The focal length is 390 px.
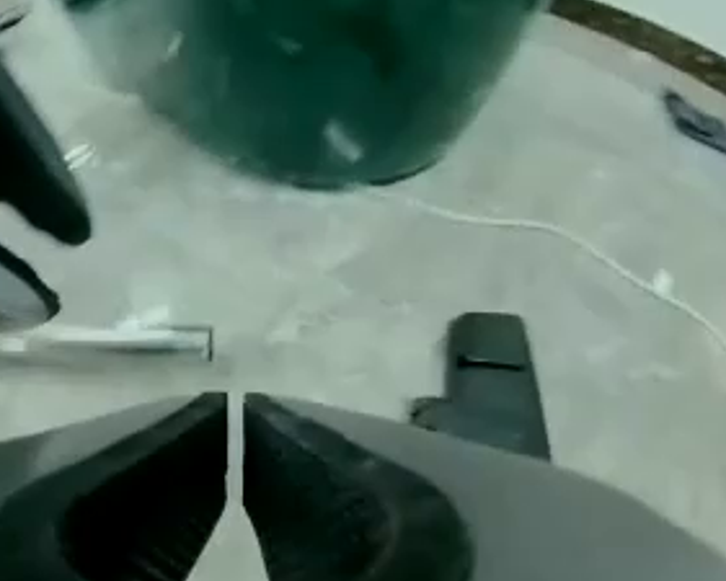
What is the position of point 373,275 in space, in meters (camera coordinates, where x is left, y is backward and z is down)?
(-0.011, -0.426, -0.016)

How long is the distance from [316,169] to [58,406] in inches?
14.67

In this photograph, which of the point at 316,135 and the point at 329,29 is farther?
the point at 316,135

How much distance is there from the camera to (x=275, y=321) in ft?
1.250

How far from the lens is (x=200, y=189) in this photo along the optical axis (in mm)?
468

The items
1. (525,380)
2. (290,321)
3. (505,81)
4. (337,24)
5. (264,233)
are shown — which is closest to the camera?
(337,24)

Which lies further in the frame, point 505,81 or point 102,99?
point 505,81

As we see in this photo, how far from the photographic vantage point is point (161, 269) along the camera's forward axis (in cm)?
39.3

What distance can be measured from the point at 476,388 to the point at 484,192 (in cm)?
28.4

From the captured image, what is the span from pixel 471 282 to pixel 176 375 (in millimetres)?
310

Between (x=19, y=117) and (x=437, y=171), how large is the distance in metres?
0.500

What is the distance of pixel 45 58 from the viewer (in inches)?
27.34

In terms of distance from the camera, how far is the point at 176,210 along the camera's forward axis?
17.50 inches

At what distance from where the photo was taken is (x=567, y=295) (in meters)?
0.439

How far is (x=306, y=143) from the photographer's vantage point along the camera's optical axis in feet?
1.333

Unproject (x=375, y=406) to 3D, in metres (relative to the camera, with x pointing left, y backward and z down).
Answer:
(-0.013, -0.349, 0.099)

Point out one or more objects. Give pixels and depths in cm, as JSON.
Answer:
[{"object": "wand", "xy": [50, 339], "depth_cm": 32.1}, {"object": "nozzle", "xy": [494, 383], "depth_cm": 33.4}]

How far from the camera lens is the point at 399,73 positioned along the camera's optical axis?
32.6 cm
